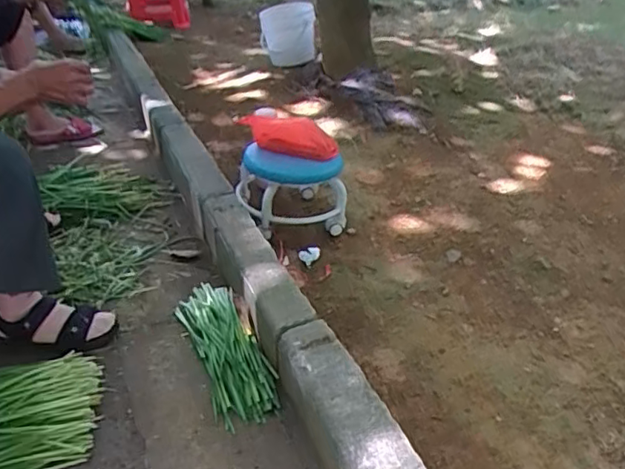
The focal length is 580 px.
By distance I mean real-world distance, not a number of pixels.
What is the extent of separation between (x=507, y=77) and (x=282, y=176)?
4.511 feet

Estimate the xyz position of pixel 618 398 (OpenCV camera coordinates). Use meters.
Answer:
(0.553, 0.297, 1.053)

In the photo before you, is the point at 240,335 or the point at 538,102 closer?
the point at 240,335

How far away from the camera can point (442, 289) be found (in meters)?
1.29

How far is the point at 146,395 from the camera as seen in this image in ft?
3.46

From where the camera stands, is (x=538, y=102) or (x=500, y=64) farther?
(x=500, y=64)

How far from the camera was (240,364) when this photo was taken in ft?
3.57

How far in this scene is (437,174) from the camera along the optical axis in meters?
1.75

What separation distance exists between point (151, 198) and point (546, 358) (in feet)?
3.65

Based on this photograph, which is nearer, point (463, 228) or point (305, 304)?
point (305, 304)

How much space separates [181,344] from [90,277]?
318 millimetres

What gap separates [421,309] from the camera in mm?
1240

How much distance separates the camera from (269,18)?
7.532ft

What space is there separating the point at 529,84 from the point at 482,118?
0.39 metres

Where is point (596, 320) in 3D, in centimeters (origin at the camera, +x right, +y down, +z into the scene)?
(59.9, 18.2, 122.8)

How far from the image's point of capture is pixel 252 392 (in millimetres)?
1046

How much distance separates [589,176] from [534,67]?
821 mm

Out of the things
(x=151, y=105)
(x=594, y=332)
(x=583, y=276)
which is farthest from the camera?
(x=151, y=105)

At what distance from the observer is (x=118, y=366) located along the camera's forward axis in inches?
44.99

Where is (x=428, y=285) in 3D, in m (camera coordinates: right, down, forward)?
(0.260, 0.114, 1.306)

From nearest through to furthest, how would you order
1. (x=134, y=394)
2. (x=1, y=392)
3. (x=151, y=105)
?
(x=1, y=392) → (x=134, y=394) → (x=151, y=105)

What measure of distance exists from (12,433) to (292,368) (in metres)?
0.45

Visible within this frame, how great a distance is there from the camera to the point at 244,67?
96.02 inches
